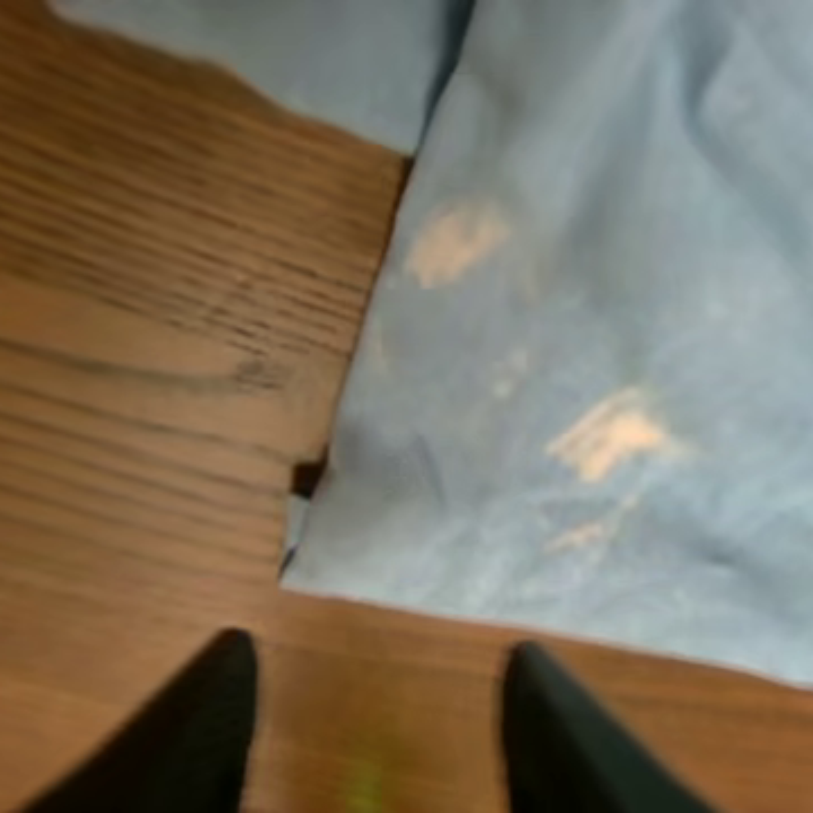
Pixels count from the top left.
State the distance between the gripper fingertips and the cloth at (721,439).
a: 16.0 cm
b: 9.5 cm
-> b
